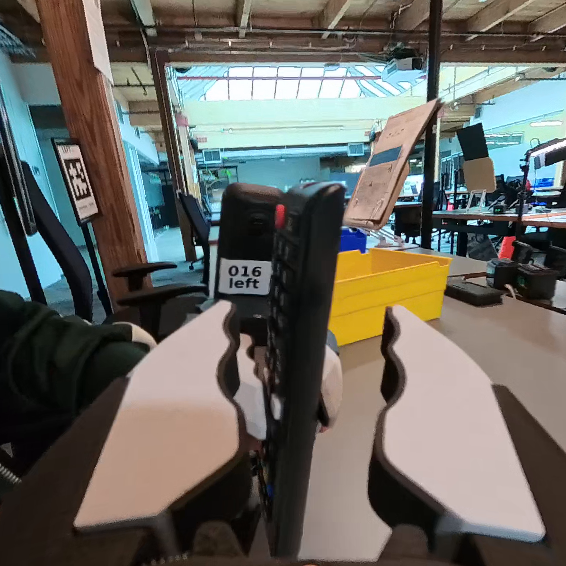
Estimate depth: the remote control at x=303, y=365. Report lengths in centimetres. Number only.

13.9

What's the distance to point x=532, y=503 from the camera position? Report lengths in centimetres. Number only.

5.8

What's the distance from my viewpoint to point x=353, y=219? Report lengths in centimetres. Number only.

145.8

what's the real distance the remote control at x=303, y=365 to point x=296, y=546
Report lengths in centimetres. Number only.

9.2

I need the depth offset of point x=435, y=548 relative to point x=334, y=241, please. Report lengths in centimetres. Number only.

-7.0

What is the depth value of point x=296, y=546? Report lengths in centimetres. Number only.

16.1

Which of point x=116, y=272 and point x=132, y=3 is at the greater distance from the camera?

point x=132, y=3

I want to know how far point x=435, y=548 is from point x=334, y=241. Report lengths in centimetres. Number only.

9.2

